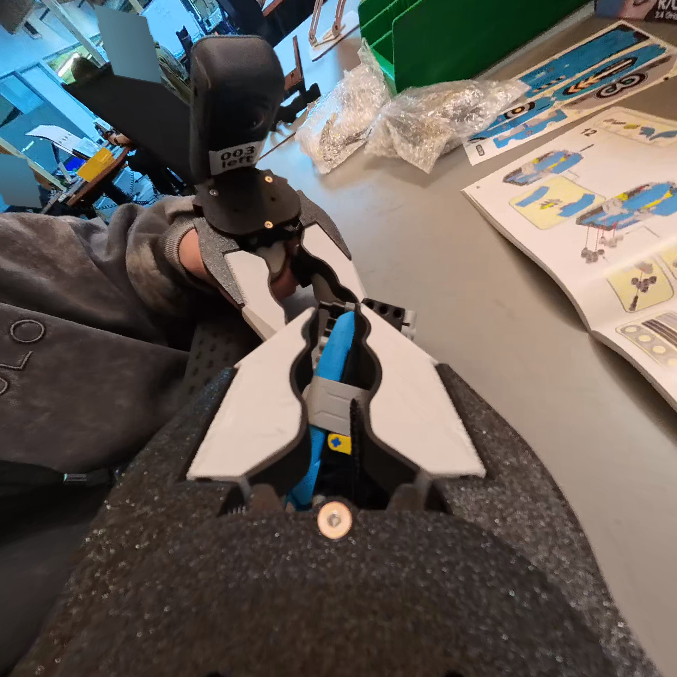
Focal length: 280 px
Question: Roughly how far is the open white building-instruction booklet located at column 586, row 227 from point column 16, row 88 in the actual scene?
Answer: around 732 centimeters

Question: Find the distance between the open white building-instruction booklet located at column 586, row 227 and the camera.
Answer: around 19 centimeters

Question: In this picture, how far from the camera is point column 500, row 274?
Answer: around 22 centimeters

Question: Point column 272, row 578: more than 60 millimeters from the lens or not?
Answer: no

